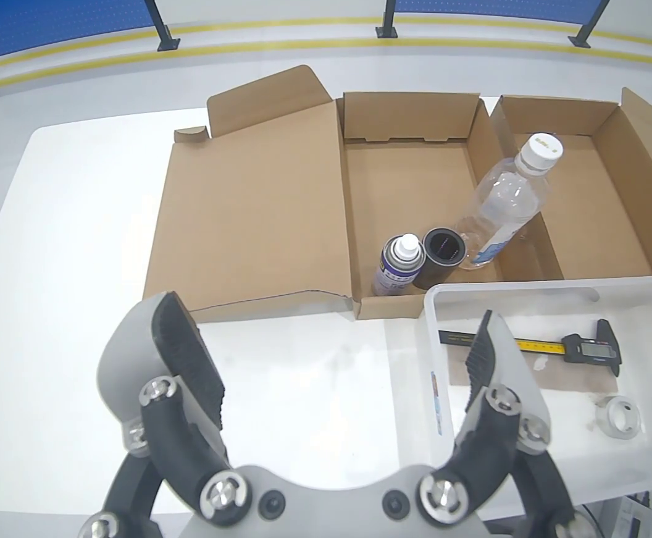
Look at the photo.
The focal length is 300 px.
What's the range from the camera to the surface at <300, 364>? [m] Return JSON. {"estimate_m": 0.346}
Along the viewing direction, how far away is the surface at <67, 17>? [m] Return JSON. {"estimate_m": 1.889}
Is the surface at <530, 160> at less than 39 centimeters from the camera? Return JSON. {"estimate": true}
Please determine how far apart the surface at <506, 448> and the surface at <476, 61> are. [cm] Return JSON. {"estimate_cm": 254.7}
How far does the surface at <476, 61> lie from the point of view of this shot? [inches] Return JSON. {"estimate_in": 77.3}
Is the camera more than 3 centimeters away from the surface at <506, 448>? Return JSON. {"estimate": true}
